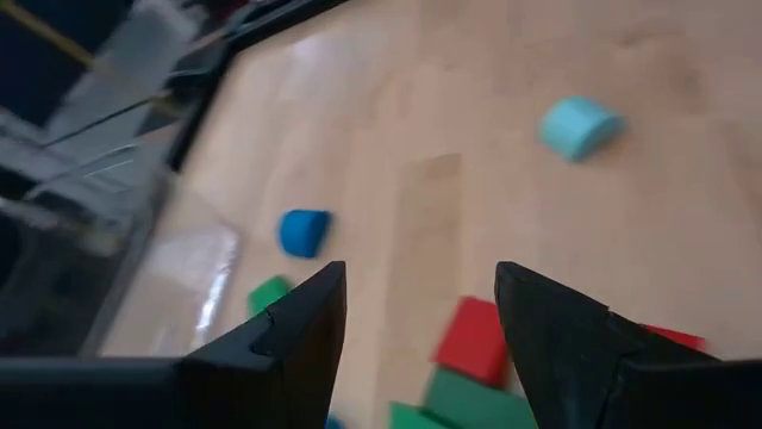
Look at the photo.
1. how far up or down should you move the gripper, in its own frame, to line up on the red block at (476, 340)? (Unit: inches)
Down by 2.4 inches
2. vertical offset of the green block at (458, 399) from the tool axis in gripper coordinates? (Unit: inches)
Down by 3.3 inches
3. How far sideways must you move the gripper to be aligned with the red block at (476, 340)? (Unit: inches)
Right by 1.3 inches
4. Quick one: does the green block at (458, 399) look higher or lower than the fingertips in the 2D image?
Lower
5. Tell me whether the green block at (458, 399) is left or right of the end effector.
Right
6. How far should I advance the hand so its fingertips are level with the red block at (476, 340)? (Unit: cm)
5.5 centimetres
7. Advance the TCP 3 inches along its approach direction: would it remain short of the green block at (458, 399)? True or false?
False
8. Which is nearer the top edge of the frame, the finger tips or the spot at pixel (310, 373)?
The finger tips
